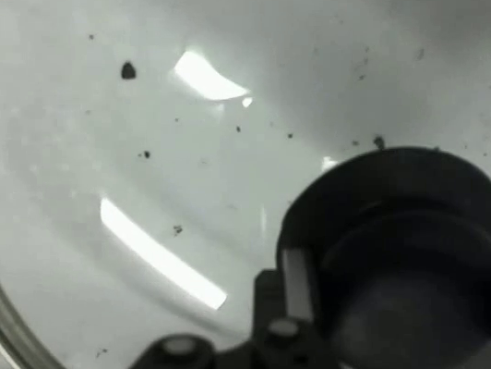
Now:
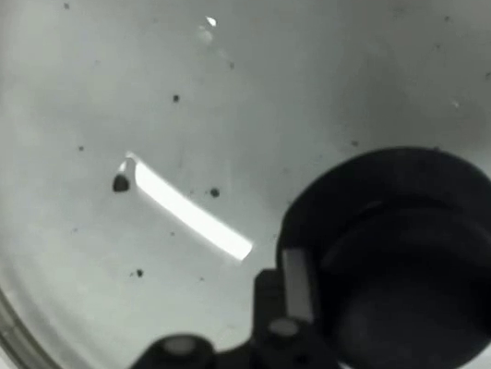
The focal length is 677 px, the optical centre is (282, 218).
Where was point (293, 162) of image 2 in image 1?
[288, 59]
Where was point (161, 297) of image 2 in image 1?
[166, 179]
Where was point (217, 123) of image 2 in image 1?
[217, 19]
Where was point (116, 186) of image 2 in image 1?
[124, 75]
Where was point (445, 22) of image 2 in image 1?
out of view
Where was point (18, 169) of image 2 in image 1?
[34, 56]
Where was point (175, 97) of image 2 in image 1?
out of view
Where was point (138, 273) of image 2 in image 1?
[145, 156]
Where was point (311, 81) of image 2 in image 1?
out of view
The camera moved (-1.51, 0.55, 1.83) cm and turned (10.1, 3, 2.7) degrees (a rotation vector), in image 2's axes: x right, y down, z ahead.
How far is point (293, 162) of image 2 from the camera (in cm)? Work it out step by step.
Match in image 1: (288, 59)
Lens distortion: small
Corrected for the turn = (288, 59) rotated by (-10.1, -3, -2.7) degrees = (248, 182)
Shift in x = 248 - 293 = -45 px
Pixels from centre = 248 - 282 = -34 px
Depth = (focal length * move right - pixels from centre * move ahead) / shift = (677 * (-1.51) - (-34) * 1.83) / (-45) = (-1022.27 - (-62.22)) / (-45) = -960.05 / (-45) = 21.3 cm
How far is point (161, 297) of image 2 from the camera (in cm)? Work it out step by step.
Match in image 1: (166, 179)
Lens distortion: small
Corrected for the turn = (166, 179) rotated by (-10.1, -3, -2.7) degrees = (129, 305)
Shift in x = 129 - 161 = -32 px
Pixels from centre = 129 - 282 = -153 px
Depth = (focal length * move right - pixels from centre * move ahead) / shift = (677 * (-1.51) - (-153) * 1.83) / (-32) = (-1022.27 - (-279.99)) / (-32) = -742.28 / (-32) = 23.2 cm
